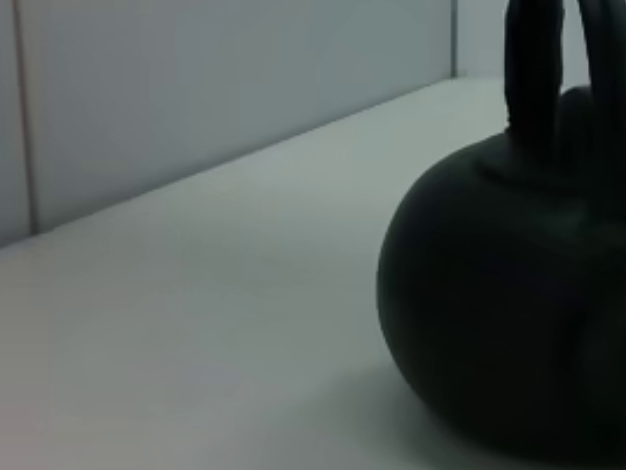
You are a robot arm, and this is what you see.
Say the depth of the teapot at [585, 300].
Answer:
15.2 in.
i need the depth for the point at [414, 361]
Answer:
17.0 in.
30 in: is the point at [164, 365] farther than that from the camera? Yes or no?
Answer:
No.
